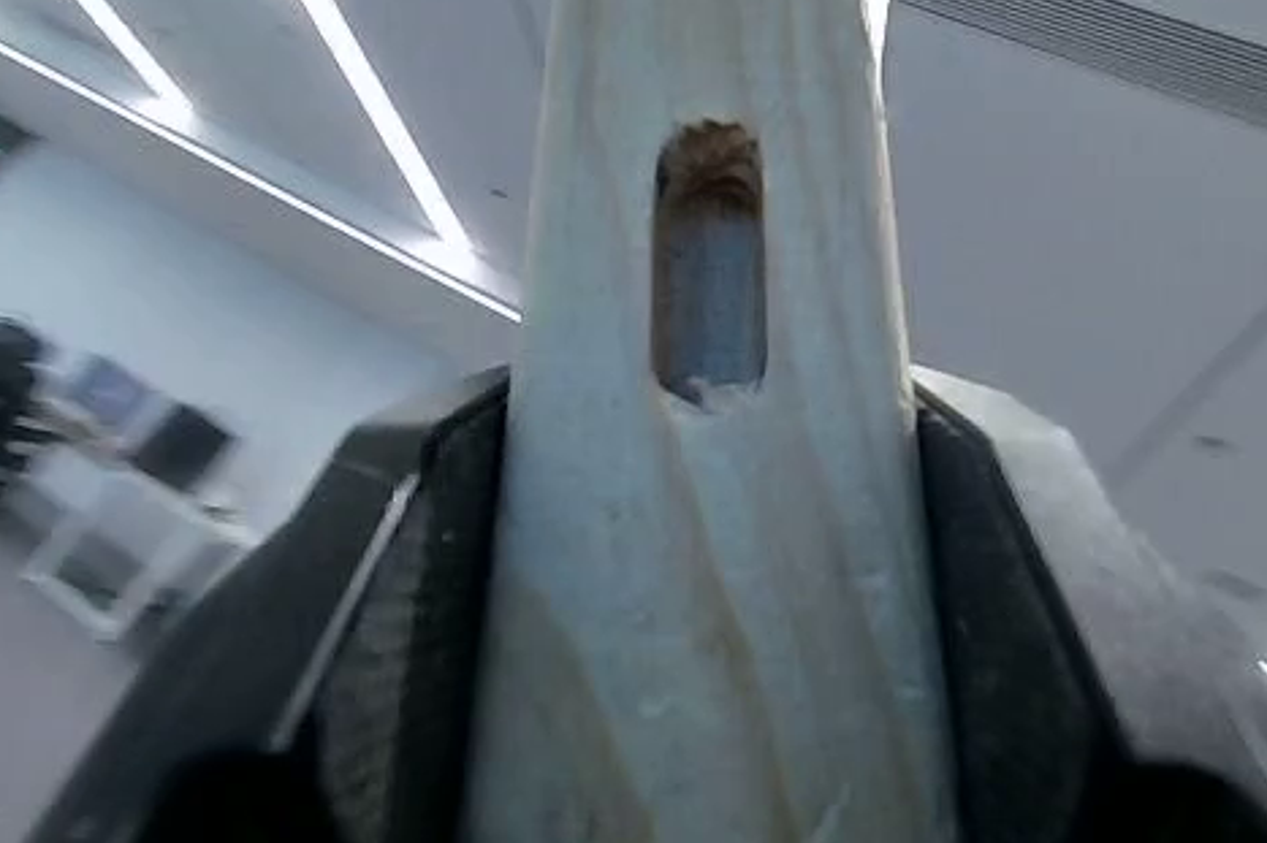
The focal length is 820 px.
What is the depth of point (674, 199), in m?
0.094
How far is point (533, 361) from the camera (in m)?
0.085
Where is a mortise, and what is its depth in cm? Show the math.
Pixel: (709, 242)
Opposite edges: (652, 262), (763, 262)
Apparent size = 763 − 652 = 111 px
Actual size ≈ 1.2 cm
Distance = focal length × actual size ÷ apparent size = 820 × 1.2 ÷ 111 = 8.9 cm
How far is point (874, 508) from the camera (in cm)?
7.7
